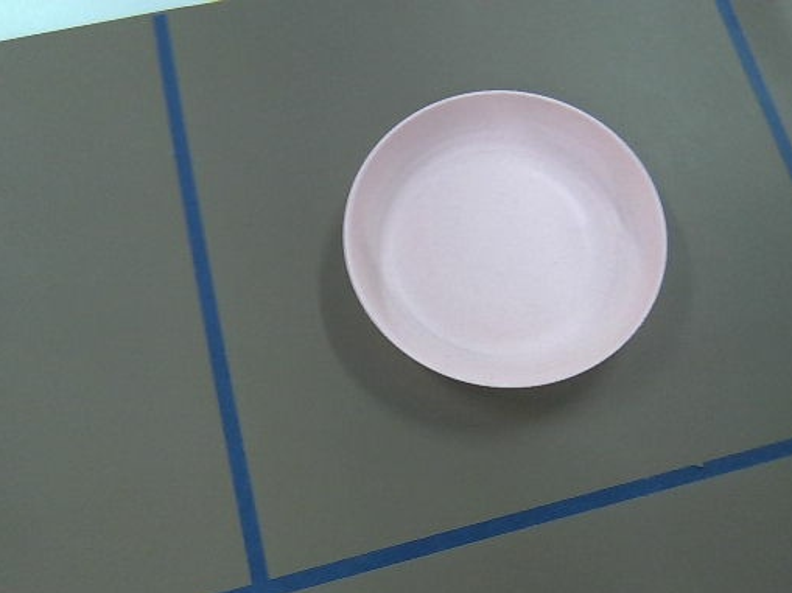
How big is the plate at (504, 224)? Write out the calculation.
Actual span ≈ 20.1 cm
Edge pixels: (344, 238), (665, 238)
Span in pixels = 665 - 344 = 321 px
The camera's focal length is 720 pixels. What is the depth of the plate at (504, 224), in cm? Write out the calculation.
Depth = focal length × actual span / span in pixels = 720 × 20.1 / 321 = 45.1 cm
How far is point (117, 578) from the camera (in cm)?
41.5
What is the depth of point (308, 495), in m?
0.432
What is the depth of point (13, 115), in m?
0.487
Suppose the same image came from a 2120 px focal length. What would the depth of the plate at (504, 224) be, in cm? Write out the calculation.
Depth = focal length × actual span / span in pixels = 2120 × 20.1 / 321 = 132.7 cm
